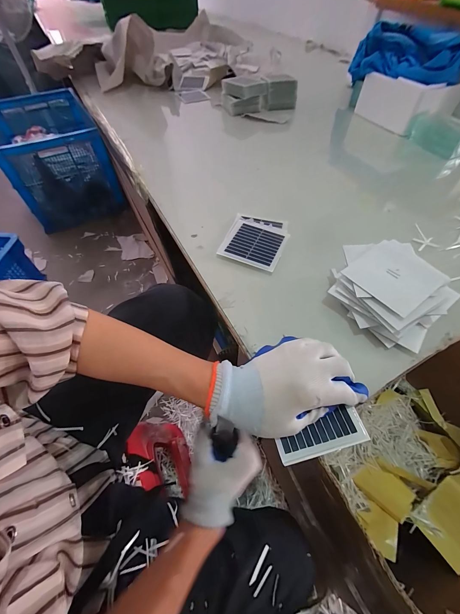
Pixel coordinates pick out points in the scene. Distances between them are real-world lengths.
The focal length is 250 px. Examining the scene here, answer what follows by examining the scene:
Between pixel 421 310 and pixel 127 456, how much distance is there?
536 millimetres

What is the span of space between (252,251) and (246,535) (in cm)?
42.8

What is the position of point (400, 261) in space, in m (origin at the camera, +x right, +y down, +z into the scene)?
(0.221, -0.060, 0.323)

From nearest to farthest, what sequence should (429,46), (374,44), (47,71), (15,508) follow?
(15,508) < (429,46) < (374,44) < (47,71)

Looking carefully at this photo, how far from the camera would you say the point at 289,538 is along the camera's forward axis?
15.08 inches

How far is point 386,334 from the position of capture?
317 millimetres

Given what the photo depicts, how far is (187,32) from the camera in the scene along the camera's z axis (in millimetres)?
1198

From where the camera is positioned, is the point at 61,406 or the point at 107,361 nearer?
the point at 107,361

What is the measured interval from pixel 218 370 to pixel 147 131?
1.068m

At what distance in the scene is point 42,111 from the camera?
67.50 inches

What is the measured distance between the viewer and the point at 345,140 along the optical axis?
85.5cm

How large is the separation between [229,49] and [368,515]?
169.4cm

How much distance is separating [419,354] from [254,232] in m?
0.291

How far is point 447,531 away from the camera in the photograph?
1.855 feet

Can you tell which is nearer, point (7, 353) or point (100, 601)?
point (7, 353)

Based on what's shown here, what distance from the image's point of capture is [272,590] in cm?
34.3

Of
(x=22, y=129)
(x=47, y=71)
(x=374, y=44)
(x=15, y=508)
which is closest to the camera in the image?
(x=15, y=508)

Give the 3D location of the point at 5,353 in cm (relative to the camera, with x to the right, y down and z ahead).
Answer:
(-19.3, 4.0, 21.7)

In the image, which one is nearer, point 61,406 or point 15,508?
point 15,508

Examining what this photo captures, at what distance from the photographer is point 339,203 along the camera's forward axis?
1037 mm

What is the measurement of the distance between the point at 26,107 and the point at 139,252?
51.82 inches

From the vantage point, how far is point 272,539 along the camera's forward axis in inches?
14.88

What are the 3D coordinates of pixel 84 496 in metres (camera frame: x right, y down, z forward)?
(-0.177, 0.231, 0.310)
